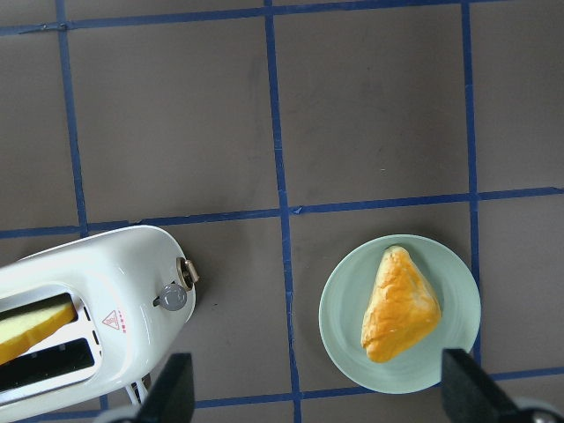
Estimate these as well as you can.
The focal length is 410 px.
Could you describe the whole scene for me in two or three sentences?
We're looking down on a grey-brown surface divided into a grid by dark blue lines. A white toaster with a slice of bread in one slot sits at the lower left, and a pale green plate with a golden, pastry-like item is at the lower right. Two dark, blurry gripper fingers poke in at the bottom edge.

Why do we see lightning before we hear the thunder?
Light travels much faster than sound, so the flash reaches us first.

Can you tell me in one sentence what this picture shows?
It shows a white toaster with a slice of bread in it and a pale green plate holding a golden, pastry-like item, both on a grey-brown surface marked with blue lines.

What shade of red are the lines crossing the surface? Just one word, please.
Blue

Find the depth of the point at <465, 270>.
The depth is 19.9 in.

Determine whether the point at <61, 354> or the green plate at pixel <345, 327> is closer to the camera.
I'd say the point at <61, 354>.

